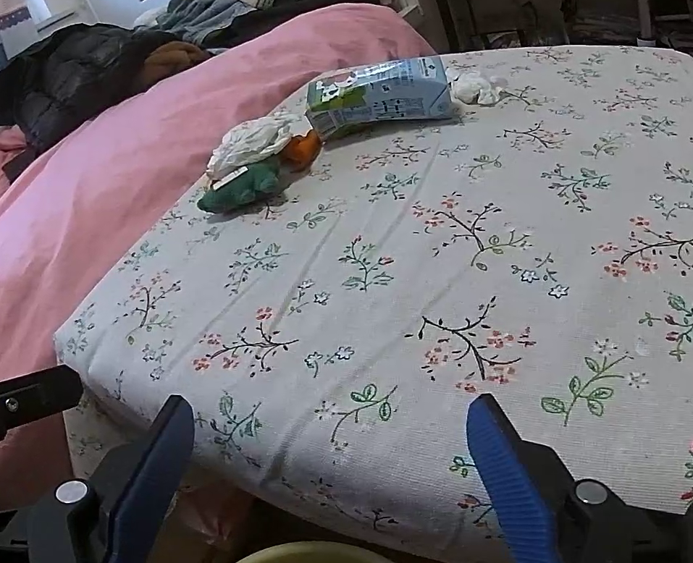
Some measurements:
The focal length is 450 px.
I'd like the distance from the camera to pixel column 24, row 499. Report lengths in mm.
266 mm
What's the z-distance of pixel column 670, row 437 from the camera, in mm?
120 mm
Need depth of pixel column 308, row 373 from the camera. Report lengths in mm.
201 mm
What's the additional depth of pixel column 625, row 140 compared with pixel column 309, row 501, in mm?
75 mm
